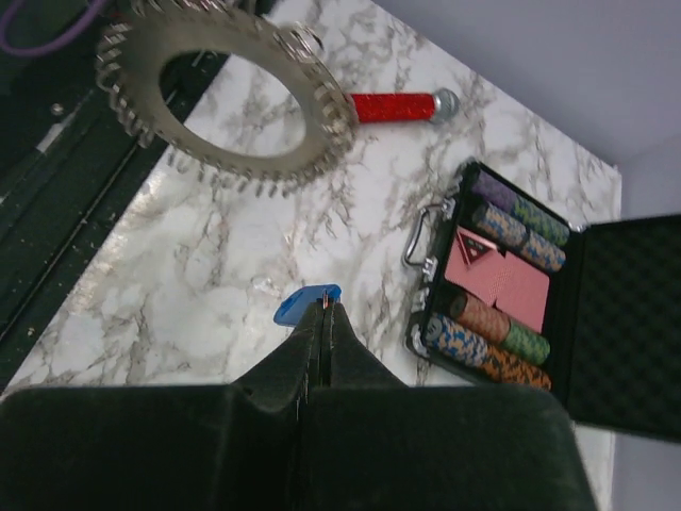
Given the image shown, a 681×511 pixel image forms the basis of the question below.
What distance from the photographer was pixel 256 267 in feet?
1.52

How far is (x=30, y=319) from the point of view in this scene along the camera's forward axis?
368 mm

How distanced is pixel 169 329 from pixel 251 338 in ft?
0.27

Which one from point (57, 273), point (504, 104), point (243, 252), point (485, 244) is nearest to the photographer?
point (57, 273)

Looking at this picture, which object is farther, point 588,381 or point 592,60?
point 592,60

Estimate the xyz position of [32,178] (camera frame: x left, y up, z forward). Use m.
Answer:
(0.300, 0.077, 0.399)

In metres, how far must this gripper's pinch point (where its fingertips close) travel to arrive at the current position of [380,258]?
0.38

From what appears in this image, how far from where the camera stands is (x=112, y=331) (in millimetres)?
389

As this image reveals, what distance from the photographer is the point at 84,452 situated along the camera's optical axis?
0.102 feet

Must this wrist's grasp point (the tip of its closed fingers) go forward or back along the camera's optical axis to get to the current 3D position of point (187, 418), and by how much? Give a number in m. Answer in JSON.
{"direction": "back", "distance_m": 0.116}

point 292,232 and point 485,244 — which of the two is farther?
point 485,244

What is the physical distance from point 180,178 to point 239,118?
11.1 cm

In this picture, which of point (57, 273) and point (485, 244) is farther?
point (485, 244)

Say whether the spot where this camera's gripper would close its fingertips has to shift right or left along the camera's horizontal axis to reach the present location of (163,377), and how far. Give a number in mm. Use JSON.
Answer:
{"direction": "left", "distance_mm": 165}

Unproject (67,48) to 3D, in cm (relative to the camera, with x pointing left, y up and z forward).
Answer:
(29.9, 22.7, 44.8)

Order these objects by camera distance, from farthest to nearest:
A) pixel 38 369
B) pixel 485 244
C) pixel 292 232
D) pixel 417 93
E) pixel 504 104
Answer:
pixel 504 104
pixel 417 93
pixel 485 244
pixel 292 232
pixel 38 369

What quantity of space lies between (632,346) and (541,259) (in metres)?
0.15

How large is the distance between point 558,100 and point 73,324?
2.691ft

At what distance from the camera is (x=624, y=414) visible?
47.7 centimetres

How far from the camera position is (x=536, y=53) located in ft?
2.28

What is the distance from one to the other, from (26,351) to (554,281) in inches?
24.95

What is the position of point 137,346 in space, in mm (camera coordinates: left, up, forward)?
(195, -84, 393)

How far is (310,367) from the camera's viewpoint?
0.298 ft

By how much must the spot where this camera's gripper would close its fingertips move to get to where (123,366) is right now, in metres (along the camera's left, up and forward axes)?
(0.197, -0.081, 0.235)

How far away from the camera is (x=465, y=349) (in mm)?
485

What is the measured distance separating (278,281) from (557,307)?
1.289 ft

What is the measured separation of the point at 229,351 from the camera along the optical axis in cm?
42.4
